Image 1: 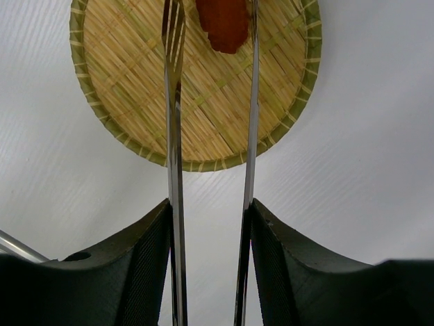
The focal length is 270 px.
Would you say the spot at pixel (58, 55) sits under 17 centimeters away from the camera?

no

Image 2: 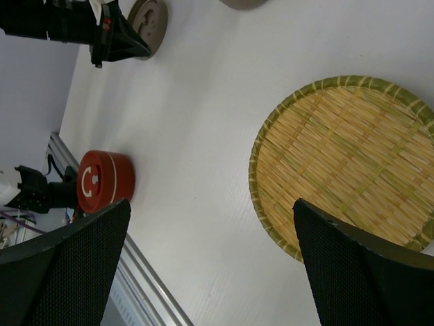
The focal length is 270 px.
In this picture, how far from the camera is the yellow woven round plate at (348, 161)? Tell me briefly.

Maybe 25 centimeters.

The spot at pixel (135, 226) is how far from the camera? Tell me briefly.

Estimated at 50 centimeters.

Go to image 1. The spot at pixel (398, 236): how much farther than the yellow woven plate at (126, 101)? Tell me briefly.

The spot at pixel (398, 236) is farther by 5 centimeters.

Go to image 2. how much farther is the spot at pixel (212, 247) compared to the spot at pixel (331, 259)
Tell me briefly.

Roughly 26 centimeters farther from the camera.

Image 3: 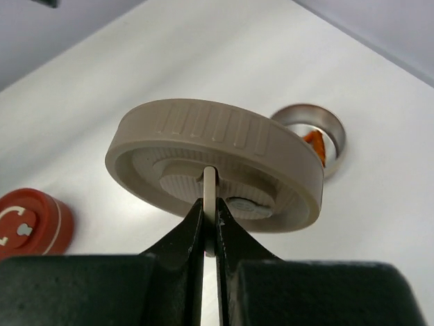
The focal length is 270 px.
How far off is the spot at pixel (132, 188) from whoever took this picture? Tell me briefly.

Close to 16 centimeters.

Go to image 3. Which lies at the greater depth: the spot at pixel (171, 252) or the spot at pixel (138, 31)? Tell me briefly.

The spot at pixel (138, 31) is the more distant one.

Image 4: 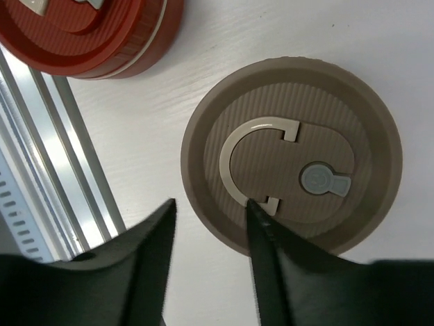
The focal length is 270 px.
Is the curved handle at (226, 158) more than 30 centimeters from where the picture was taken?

no

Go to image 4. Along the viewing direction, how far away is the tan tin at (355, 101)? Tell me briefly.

13 centimeters or so.

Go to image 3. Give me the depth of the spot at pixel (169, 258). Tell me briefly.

Depth: 7 centimeters.

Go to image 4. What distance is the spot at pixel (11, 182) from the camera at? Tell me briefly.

I'd estimate 27 centimeters.

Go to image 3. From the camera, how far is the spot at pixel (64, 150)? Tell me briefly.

I'd estimate 50 centimeters.

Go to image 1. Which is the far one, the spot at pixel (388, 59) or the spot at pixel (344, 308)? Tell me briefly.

The spot at pixel (388, 59) is deeper.

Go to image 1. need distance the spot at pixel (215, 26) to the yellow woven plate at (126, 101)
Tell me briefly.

approx 9 centimeters

